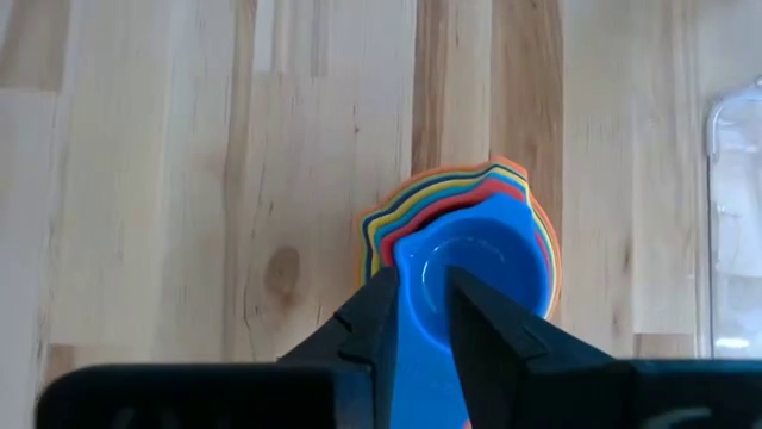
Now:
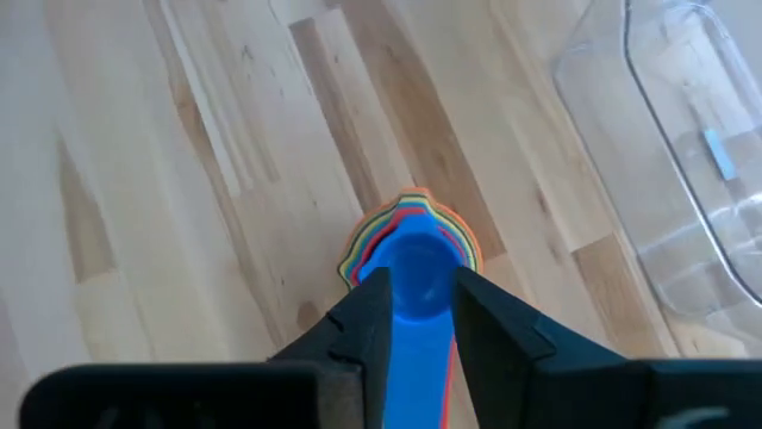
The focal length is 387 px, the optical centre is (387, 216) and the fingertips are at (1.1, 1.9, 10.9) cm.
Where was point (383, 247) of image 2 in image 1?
[447, 222]
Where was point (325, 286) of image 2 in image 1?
[323, 237]
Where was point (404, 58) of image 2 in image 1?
[542, 4]
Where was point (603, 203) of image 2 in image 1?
[696, 293]
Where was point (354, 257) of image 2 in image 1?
[396, 218]
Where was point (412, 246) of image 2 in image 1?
[488, 237]
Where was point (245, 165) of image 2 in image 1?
[290, 37]
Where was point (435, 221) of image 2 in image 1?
[531, 216]
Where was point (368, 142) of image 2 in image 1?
[455, 84]
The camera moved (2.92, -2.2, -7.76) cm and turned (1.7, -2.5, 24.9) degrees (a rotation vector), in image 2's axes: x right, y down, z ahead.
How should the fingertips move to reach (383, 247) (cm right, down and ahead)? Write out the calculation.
In image 1: (447, 222)
Lens distortion: small
Without the rotation = (447, 222) rotated by (-1.7, 2.5, -24.9) degrees = (463, 204)
Shift in x = 463 - 383 = 80 px
Pixels from centre = 463 - 387 = 76 px
Depth = (focal length * move right - pixels from centre * move ahead) / shift = (387 * 2.92 - 76 * (-7.76)) / 80 = (1130.04 - (-589.76)) / 80 = 1719.8 / 80 = 21.5 cm
Right of the camera = (x - centre x) * depth / focal length = (383 - 387) * 21.5 / 387 = -0.2 cm
Down from the camera = (y - centre y) * depth / focal length = (247 - 216) * 21.5 / 387 = 1.7 cm
Offset = (right, down, depth) - fingertips = (-0.2, 1.7, 21.5) - (1.1, 1.9, 10.9) = (-1.3, -0.2, 10.6) cm
Is that point where the fingertips would close? no
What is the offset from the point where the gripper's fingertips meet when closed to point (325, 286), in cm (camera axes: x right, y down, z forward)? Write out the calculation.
In image 1: (323, 237)
Lens distortion: small
Without the rotation = (323, 237) rotated by (-1.7, 2.5, -24.9) degrees = (357, 269)
Shift in x = 357 - 325 = 32 px
Pixels from centre = 357 - 387 = -30 px
Depth = (focal length * move right - pixels from centre * move ahead) / shift = (387 * 2.92 - (-30) * (-7.76)) / 32 = (1130.04 - 232.8) / 32 = 897.24 / 32 = 28.0 cm
Right of the camera = (x - centre x) * depth / focal length = (325 - 387) * 28.0 / 387 = -4.5 cm
Down from the camera = (y - centre y) * depth / focal length = (286 - 216) * 28.0 / 387 = 5.1 cm
Offset = (right, down, depth) - fingertips = (-4.5, 5.1, 28.0) - (1.1, 1.9, 10.9) = (-5.6, 3.2, 17.1) cm
Is that point where the fingertips would close? no
